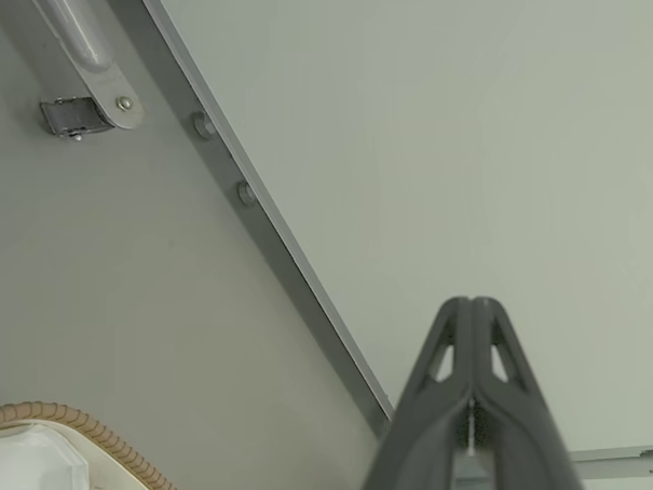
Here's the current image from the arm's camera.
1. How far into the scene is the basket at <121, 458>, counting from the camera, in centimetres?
Close to 39.5 cm.
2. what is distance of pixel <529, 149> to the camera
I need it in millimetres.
550 mm, roughly.
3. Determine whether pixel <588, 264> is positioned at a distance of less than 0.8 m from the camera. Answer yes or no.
Yes.
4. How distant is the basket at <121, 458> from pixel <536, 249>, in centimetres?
Roughly 47.3 cm.
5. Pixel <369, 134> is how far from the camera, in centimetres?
Approximately 61.8 cm.
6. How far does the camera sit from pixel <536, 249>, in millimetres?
Around 606 mm.
